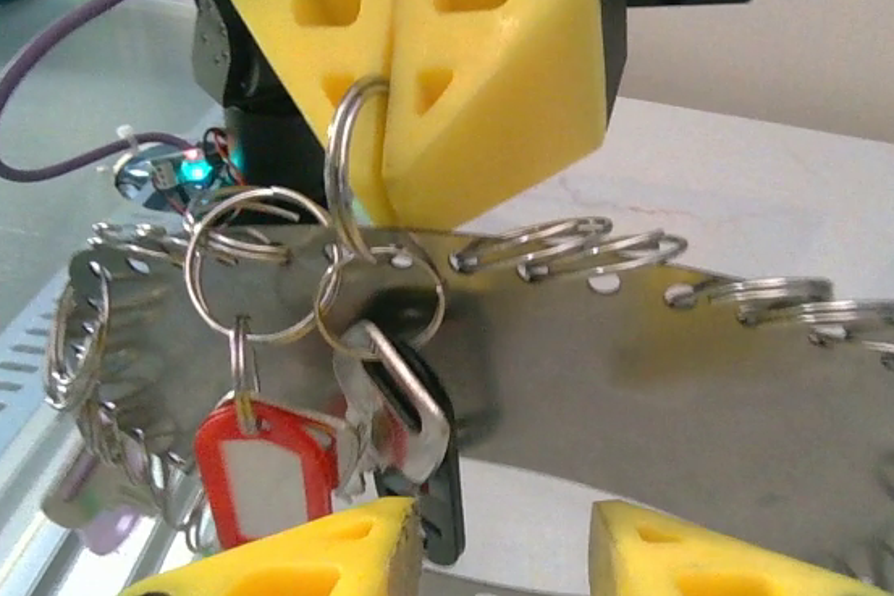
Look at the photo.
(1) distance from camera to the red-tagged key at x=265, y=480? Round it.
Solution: Approximately 10 centimetres
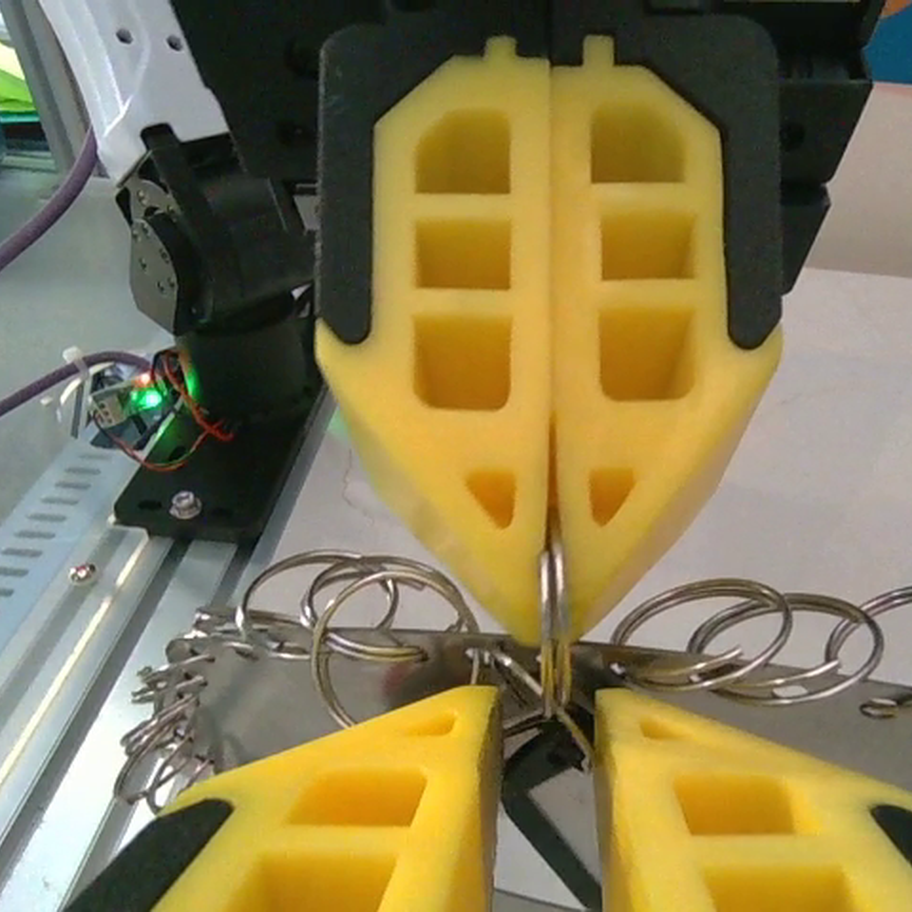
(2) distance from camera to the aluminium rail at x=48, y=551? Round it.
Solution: Approximately 34 centimetres
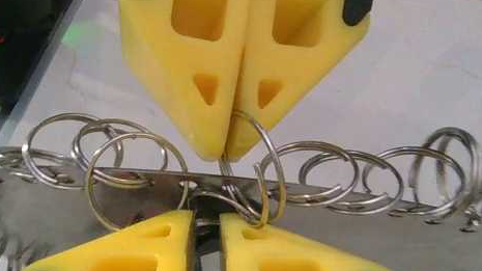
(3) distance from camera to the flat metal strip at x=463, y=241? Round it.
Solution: Approximately 12 centimetres
